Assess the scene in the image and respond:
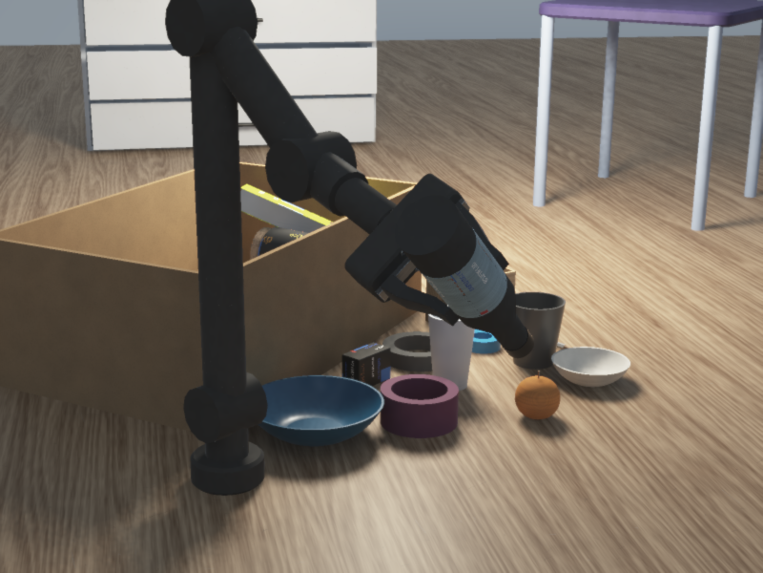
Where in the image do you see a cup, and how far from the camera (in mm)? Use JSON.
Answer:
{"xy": [541, 325], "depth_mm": 1765}

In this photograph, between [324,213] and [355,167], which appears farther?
[324,213]

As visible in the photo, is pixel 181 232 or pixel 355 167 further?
pixel 181 232

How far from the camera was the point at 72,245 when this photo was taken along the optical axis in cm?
182.0

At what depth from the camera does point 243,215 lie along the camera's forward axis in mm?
2168

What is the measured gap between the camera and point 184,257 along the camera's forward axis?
2089 millimetres

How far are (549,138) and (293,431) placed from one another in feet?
7.523

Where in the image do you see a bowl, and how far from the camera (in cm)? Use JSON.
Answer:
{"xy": [319, 409], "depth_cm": 162.3}

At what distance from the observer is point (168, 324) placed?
5.056 feet

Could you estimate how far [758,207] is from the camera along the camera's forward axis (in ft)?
9.146

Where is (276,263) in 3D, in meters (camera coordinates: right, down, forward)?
(-0.141, -0.031, 1.601)

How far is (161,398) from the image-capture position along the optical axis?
1580 millimetres

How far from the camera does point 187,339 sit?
5.031ft

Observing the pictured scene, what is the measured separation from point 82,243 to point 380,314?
477mm

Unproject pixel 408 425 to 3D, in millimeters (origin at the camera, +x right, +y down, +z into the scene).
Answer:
(35, 180, 1556)

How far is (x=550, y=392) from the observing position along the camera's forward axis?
1.594 m

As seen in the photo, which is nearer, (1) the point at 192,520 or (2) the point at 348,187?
(2) the point at 348,187

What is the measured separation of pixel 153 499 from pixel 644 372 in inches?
30.57

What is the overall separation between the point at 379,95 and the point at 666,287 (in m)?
2.392
